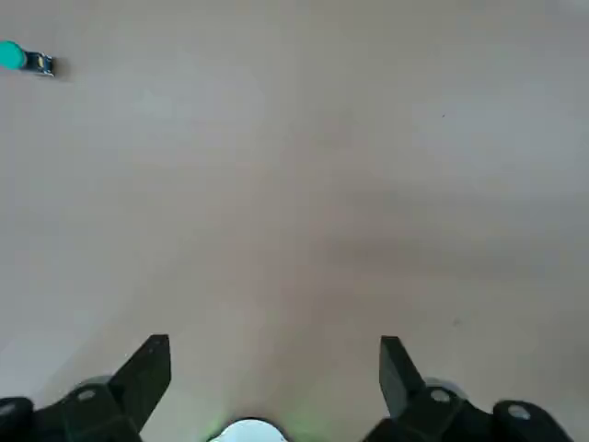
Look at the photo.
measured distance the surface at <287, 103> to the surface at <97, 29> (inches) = 13.1
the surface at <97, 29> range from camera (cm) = 57.9
